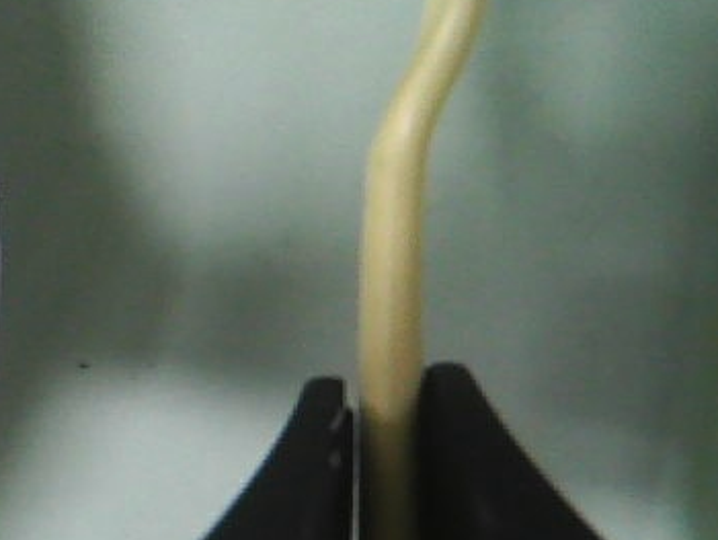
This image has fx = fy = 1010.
From where this photo was taken, how far away is the spot at (87, 91) in mm? Use a full sentence.
The distance between the lens and the spot at (87, 91) is 147mm.
In this picture, how far from the camera is the spot at (23, 376) in mm? Tell me briefly.
The camera depth at the spot at (23, 376) is 156mm.
Work out how far the spot at (138, 144) is from the camera's viewpoint. Use mm. Use a full sentence.
Along the camera's viewing axis, the spot at (138, 144) is 148mm out.
Estimate depth: the spot at (612, 280). Use mm. Use a full sentence.
The image puts the spot at (612, 280) at a depth of 154mm.
Give me the range from the camera to the spot at (27, 502). Use mm. Use a full sentence.
Relative to the camera, the spot at (27, 502) sits at a depth of 160mm.
Roughly how far is the spot at (27, 502) from the spot at (138, 144) in the actual scene in mm? Use a full sentence.
The real-world distance between the spot at (27, 502) and the spot at (138, 144) is approximately 57mm.
Based on this photo, what's the distance between the spot at (23, 376) and the spot at (99, 116) in mm? Use a full sentence.
The real-world distance between the spot at (23, 376) and the spot at (99, 116) is approximately 41mm.
Need depth of the spot at (99, 116) from the camera. Use mm. Use a full sentence.
The distance between the lens and the spot at (99, 116) is 147mm.
